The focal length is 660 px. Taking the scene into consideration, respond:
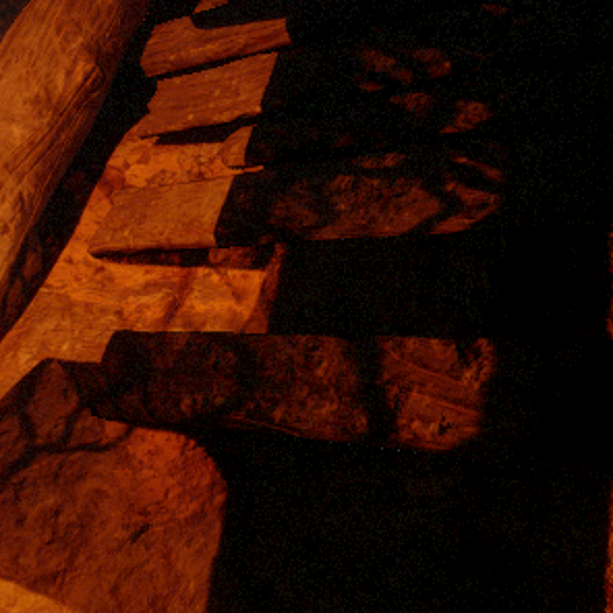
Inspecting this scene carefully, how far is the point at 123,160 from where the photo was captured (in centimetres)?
250

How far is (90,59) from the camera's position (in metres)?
2.37

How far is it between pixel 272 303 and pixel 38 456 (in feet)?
2.49

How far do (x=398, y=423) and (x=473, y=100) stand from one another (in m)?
0.86

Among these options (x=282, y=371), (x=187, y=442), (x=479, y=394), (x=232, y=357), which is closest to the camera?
(x=479, y=394)

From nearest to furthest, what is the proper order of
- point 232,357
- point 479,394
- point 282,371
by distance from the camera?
1. point 479,394
2. point 282,371
3. point 232,357

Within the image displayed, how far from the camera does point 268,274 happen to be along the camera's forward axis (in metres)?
2.09

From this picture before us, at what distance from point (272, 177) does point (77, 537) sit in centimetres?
107

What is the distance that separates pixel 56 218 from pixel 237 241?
2.95 feet

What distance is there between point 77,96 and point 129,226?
1.84 ft

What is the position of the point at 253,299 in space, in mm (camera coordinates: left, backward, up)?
(157, -2063, 28)

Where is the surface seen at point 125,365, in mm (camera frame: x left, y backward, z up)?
(490, -1860, -156)

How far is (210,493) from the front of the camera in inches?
70.1

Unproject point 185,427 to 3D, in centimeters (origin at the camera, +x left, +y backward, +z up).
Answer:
(33, -186, -33)

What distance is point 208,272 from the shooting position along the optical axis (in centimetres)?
214

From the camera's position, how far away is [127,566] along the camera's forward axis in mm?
1681

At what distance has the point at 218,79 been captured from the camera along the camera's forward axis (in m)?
2.29

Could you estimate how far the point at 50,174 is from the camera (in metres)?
2.30

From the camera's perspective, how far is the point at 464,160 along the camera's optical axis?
159 centimetres

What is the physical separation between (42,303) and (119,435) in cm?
62

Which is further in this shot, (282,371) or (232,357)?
(232,357)

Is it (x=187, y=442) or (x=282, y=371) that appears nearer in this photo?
(x=282, y=371)
